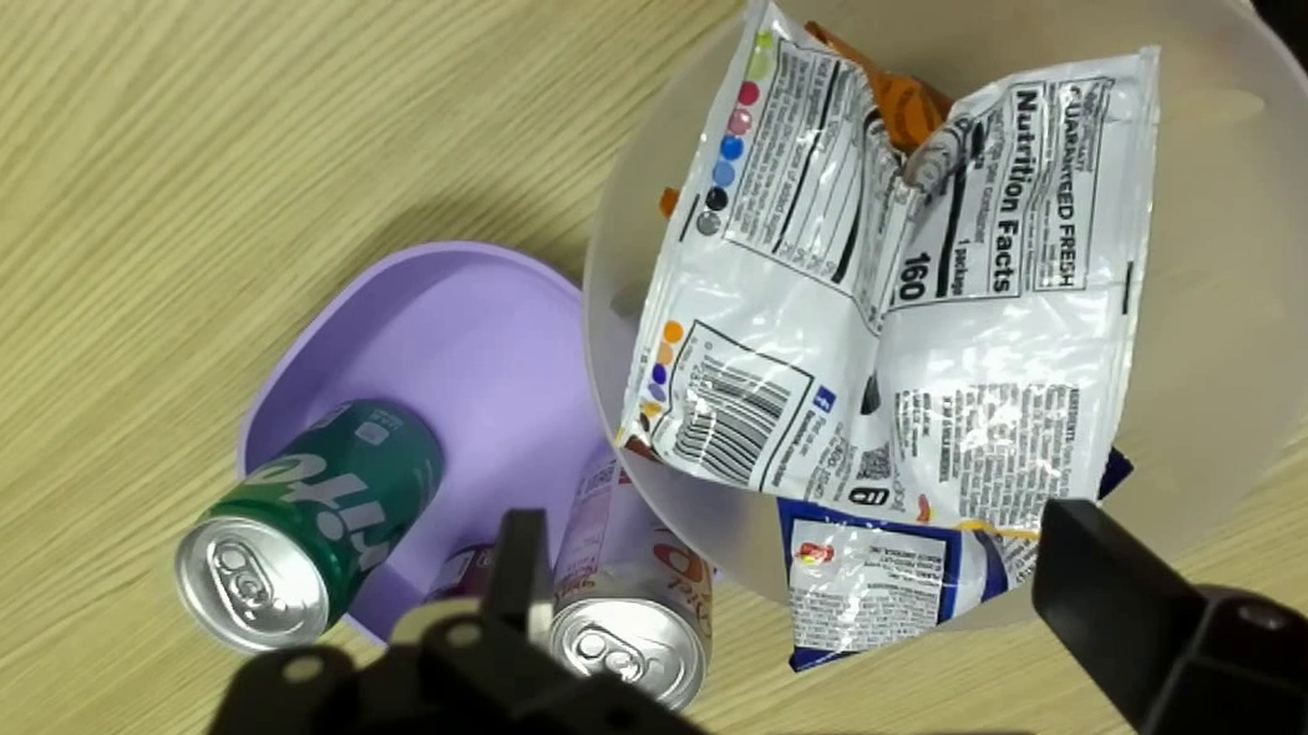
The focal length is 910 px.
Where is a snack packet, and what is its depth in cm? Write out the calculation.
Pixel: (888, 334)
Opposite edges: (665, 236), (1138, 301)
Size in the image = √((1138 − 665)² + (301 − 236)²) = 477 px
Real size ≈ 10.7 cm
Depth = focal length × real size ÷ size in the image = 910 × 10.7 ÷ 477 = 20.4 cm
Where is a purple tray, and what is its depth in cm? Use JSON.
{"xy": [445, 338], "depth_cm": 36.4}
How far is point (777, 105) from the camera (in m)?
0.203
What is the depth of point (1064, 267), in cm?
20.6
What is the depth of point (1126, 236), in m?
0.200
